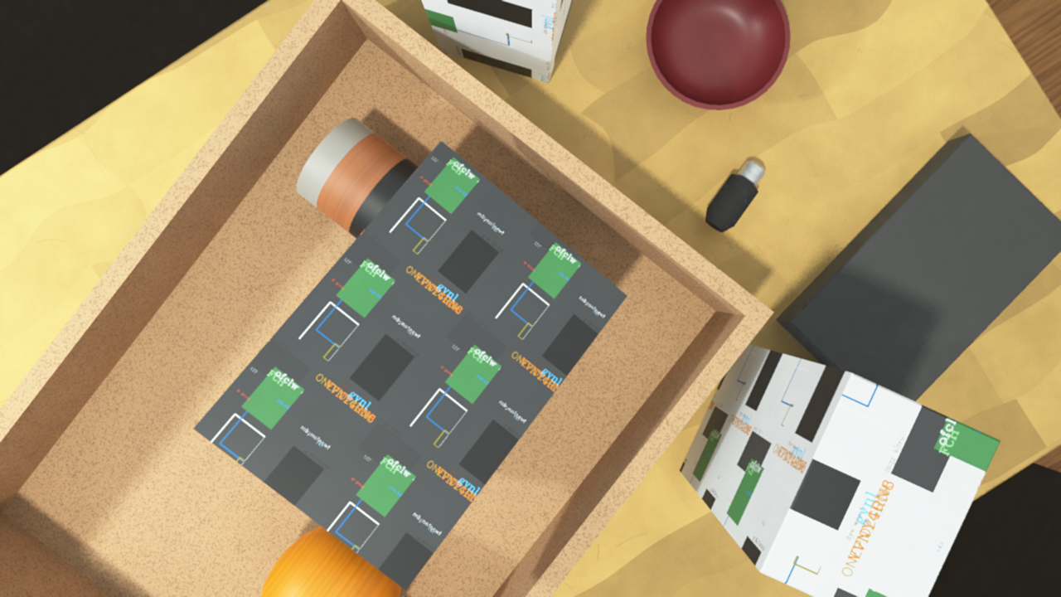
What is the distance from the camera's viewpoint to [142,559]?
52.4cm

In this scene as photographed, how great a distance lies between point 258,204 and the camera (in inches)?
20.45

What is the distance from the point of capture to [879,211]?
20.52 inches

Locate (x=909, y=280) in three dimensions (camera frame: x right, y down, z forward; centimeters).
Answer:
(22.8, -1.1, 49.5)

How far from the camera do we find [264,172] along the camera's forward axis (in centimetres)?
51.9

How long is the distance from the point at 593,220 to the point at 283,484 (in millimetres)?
244

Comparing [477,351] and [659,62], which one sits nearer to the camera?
[477,351]

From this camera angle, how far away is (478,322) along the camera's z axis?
1.384 feet

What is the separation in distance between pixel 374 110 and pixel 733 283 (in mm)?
246

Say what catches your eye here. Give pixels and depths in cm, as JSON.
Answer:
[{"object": "bowl", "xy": [718, 49], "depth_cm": 51.7}, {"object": "plug", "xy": [734, 196], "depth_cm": 50.2}]

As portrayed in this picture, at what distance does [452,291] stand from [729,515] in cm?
17.7

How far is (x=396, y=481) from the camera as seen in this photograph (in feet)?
1.329

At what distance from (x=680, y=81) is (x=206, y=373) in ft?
1.146

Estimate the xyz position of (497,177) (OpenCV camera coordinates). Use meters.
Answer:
(-0.021, -0.076, 0.519)

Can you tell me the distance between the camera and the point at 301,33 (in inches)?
17.55

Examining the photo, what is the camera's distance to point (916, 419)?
13.34 inches

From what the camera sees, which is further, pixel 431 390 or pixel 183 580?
pixel 183 580

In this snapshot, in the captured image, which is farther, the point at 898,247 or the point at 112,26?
the point at 112,26
